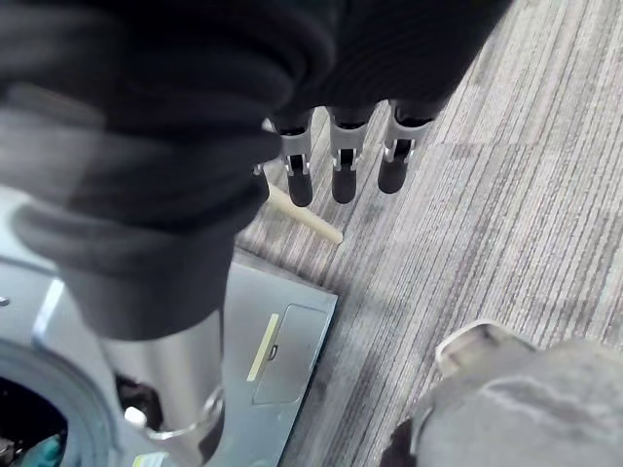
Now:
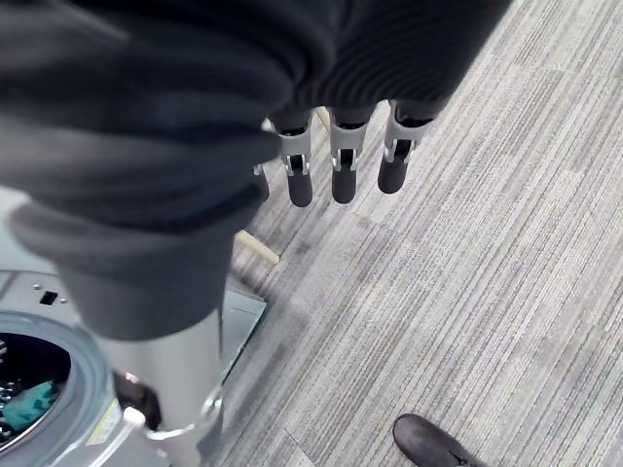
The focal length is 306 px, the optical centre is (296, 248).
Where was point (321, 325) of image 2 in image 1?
[428, 313]
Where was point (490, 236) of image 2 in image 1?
out of view
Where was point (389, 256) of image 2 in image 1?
[519, 184]
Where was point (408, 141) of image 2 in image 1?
on the gripper
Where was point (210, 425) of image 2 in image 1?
on the gripper
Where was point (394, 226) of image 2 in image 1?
[513, 140]
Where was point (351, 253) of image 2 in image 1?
[450, 199]
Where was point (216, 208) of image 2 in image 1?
on the gripper
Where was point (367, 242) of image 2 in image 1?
[473, 176]
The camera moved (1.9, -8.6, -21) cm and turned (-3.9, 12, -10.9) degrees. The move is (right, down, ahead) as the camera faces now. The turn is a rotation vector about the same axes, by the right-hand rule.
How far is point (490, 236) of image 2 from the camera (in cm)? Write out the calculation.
Same point in image 1: out of view, so can't triangulate
Depth ≈ 62.7 cm
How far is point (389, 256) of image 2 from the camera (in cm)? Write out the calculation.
Same point in image 1: (519, 184)
Lens distortion: small
Corrected for the turn = (519, 184) rotated by (3.9, -12, 10.9) degrees = (443, 204)
Disparity in x = 443 − 389 = 54 px
Pixels from centre = 443 − 296 = 147 px
Depth = (focal length × move right − pixels from centre × move ahead) ÷ disparity = (306 × 1.9 − 147 × (-21)) ÷ 54 = (581.4 − (-3087)) ÷ 54 = 3668.4 ÷ 54 = 67.9 cm
